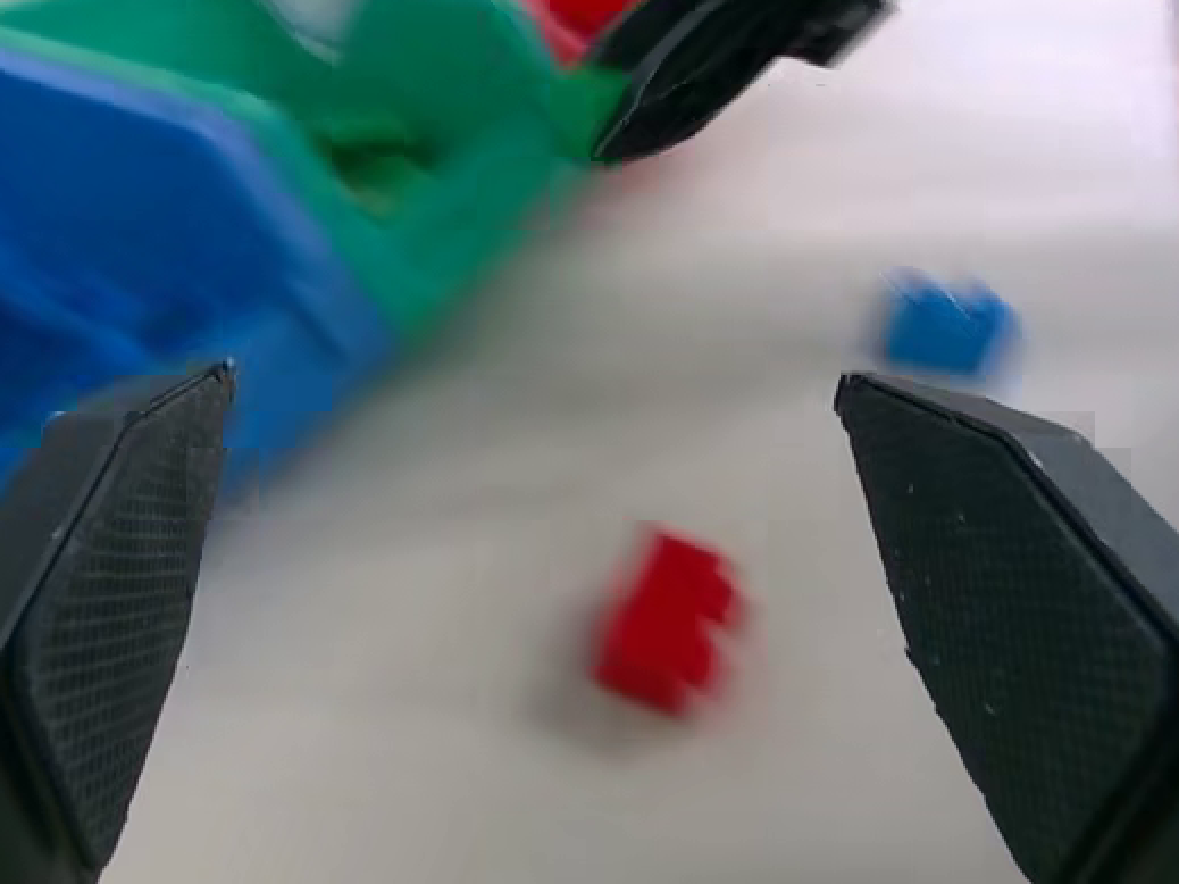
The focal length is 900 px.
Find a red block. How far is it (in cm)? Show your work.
Position in the image: (669, 616)
Edge pixels: (636, 702), (708, 545)
Apparent span = √((708 − 636)² + (702 − 545)²) = 173 px
Real span ≈ 3.6 cm
Distance from the camera = focal length × real span / apparent span = 900 × 3.6 / 173 = 18.7 cm
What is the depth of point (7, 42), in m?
0.258
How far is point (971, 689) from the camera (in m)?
0.075
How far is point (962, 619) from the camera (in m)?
0.077
